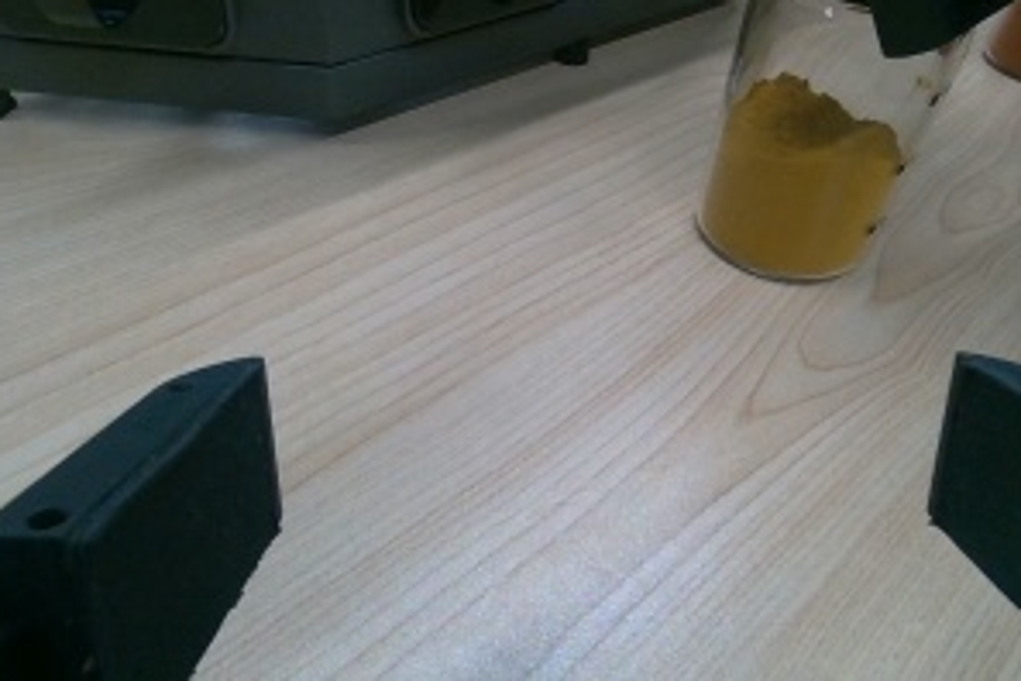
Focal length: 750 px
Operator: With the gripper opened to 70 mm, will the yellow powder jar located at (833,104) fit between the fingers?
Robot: Yes.
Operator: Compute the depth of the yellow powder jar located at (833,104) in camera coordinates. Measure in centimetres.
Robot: 18.7 cm.
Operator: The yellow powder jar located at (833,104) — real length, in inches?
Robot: 2.9 in.
